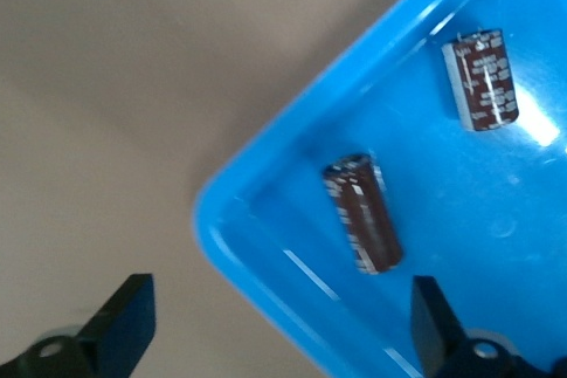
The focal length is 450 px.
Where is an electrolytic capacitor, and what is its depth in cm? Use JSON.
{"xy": [352, 178], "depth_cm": 23.6}
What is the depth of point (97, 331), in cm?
11.6
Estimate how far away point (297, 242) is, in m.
0.279
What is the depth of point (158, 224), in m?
0.287
